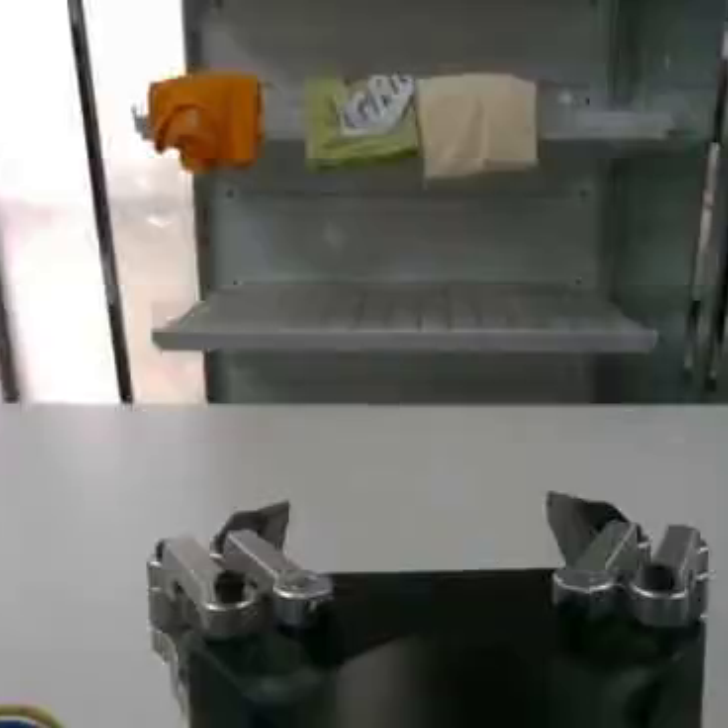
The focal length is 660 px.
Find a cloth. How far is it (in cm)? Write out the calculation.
Position in the image: (475, 107)
Edges: (419, 129), (535, 119)
Apparent span = sqrt((535 - 419)**2 + (129 - 119)**2) = 116 px
True span ~ 19.0 cm
Depth = focal length * true span / apparent span = 660 * 19.0 / 116 = 108.1 cm
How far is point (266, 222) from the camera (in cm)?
149.3
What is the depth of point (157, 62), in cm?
159.6
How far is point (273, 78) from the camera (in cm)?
143.3
